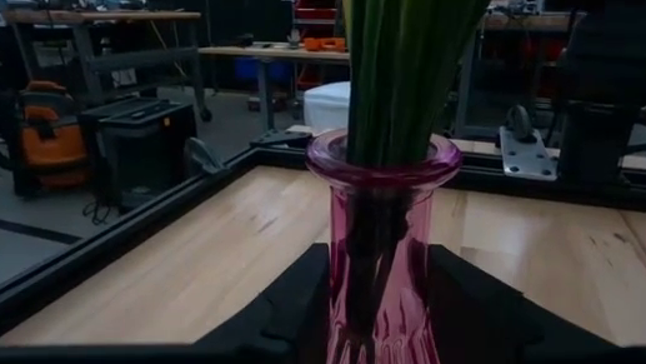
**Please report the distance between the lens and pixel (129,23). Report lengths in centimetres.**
344.1 centimetres

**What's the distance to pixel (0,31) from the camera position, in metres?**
2.980 metres

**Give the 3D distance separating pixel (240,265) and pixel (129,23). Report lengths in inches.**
147.5 inches

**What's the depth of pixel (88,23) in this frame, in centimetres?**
290.1 centimetres

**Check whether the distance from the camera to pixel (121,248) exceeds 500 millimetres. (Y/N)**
N

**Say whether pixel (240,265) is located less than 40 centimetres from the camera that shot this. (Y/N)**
Y

